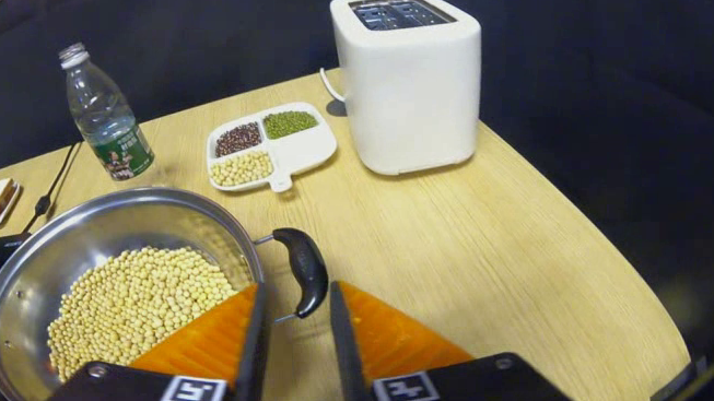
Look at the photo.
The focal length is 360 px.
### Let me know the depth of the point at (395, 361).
It's roughly 95 millimeters from the lens.

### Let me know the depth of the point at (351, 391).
It's roughly 82 millimeters from the lens.

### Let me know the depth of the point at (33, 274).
It's roughly 207 millimeters from the lens.

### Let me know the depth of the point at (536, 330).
It's roughly 210 millimeters from the lens.

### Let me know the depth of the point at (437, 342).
It's roughly 104 millimeters from the lens.

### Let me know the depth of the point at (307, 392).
It's roughly 198 millimeters from the lens.

